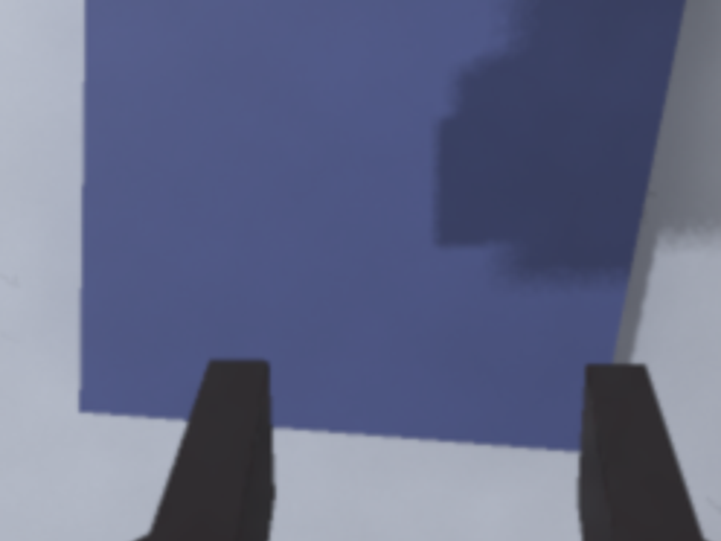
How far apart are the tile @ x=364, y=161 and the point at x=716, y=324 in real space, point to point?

0.066 metres

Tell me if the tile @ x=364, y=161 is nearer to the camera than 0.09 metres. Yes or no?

no

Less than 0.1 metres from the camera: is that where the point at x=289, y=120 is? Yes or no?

no

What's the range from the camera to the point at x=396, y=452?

0.257 metres

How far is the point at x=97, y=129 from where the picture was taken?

0.217 metres

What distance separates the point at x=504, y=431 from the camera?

0.242 metres

